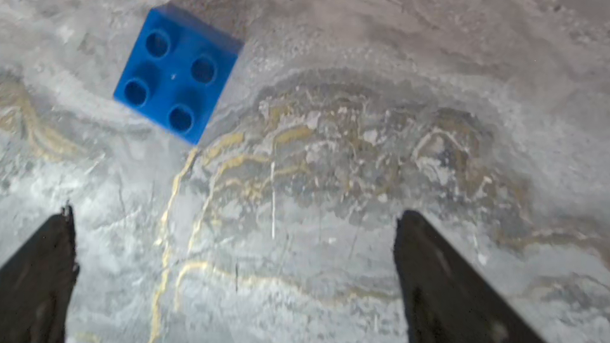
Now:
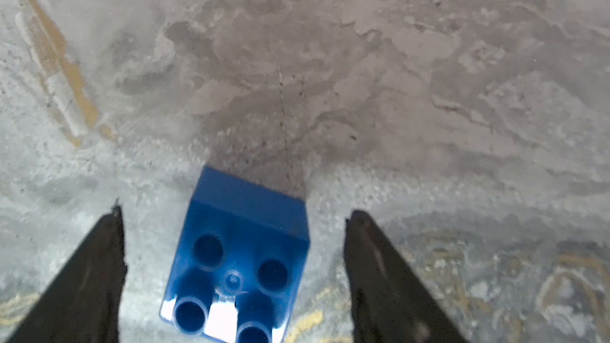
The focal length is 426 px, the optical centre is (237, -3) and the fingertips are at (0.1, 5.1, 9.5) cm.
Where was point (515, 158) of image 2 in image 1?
[418, 35]
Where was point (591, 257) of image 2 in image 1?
[463, 124]
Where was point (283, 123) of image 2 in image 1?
out of view
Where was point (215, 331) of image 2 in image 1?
[152, 110]
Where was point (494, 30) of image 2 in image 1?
out of view
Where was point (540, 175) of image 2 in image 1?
[435, 52]
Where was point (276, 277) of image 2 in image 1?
[205, 72]
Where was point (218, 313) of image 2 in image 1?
[157, 98]
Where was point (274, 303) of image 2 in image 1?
[201, 92]
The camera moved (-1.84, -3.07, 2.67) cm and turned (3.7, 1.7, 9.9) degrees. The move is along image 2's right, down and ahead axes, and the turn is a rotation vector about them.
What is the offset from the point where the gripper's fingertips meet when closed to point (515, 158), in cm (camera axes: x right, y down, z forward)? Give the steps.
Same point in image 1: (418, 35)
Lens distortion: small
With the camera's turn undone = (418, 35) rotated by (-3.7, -1.7, -9.9) degrees = (410, 32)
Parallax in y = 32 - 158 = -126 px
Pixels from centre = 32 - (-3) = 35 px
Depth = (focal length · move down - pixels from centre · move ahead) / parallax = (426 · (-3.07) - 35 · 2.67) / (-126) = (-1307.82 - 93.45) / (-126) = -1401.27 / (-126) = 11.1 cm
Right of the camera ≈ 7.3 cm
Down from the camera ≈ 3.9 cm
From the fingertips = (right, down, depth) - fingertips = (7.3, 3.9, 11.1) - (0.1, 5.1, 9.5) = (7.2, -1.2, 1.6) cm
Between the fingers? no
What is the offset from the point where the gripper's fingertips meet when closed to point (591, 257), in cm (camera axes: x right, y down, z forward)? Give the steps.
Same point in image 1: (463, 124)
Lens distortion: small
With the camera's turn undone = (463, 124) rotated by (-3.7, -1.7, -9.9) degrees = (472, 112)
Parallax in y = 112 - 257 = -145 px
Pixels from centre = 112 - (-3) = 115 px
Depth = (focal length · move down - pixels from centre · move ahead) / parallax = (426 · (-3.07) - 115 · 2.67) / (-145) = (-1307.82 - 307.05) / (-145) = -1614.87 / (-145) = 11.1 cm
Right of the camera ≈ 9.3 cm
Down from the camera ≈ 6.3 cm
From the fingertips = (right, down, depth) - fingertips = (9.3, 6.3, 11.1) - (0.1, 5.1, 9.5) = (9.2, 1.2, 1.6) cm
Between the fingers? no
